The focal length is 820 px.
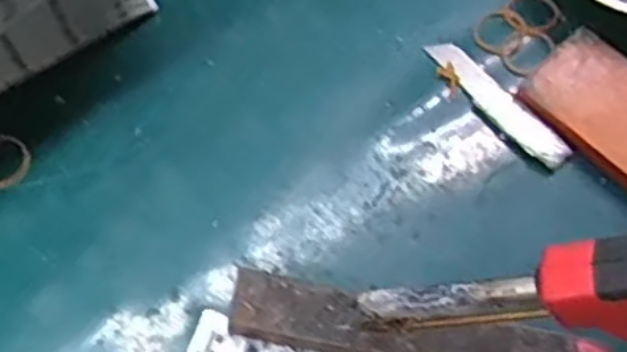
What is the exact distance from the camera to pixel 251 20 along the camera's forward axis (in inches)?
21.12

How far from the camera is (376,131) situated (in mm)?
494

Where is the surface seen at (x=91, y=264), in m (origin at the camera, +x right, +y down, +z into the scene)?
(-0.124, 0.049, 0.454)

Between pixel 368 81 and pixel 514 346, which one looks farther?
pixel 368 81

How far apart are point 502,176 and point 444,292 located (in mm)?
140

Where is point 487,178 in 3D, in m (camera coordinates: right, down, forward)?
(0.100, 0.001, 0.478)

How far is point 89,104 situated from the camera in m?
0.497

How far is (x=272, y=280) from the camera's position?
0.430m

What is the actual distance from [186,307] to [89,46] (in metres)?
0.186

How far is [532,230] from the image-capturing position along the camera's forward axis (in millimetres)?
470

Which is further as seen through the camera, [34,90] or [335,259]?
[34,90]

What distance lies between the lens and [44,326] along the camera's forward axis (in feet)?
1.449

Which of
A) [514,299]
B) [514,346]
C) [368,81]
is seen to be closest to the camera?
[514,299]

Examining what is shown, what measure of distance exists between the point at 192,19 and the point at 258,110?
0.273 ft

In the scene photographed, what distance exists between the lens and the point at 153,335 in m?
0.437

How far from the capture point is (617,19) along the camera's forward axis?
1.605ft

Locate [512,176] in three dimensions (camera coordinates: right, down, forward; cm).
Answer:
(11.5, 0.0, 48.0)

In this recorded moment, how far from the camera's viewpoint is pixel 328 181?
1.563 feet

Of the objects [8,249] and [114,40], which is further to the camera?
[114,40]

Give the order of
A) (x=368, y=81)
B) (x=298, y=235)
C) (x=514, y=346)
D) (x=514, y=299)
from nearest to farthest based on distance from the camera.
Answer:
(x=514, y=299) → (x=514, y=346) → (x=298, y=235) → (x=368, y=81)

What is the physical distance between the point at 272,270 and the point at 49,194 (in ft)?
0.451

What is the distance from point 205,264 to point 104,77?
14.1 cm

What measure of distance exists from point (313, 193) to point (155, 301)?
0.353ft
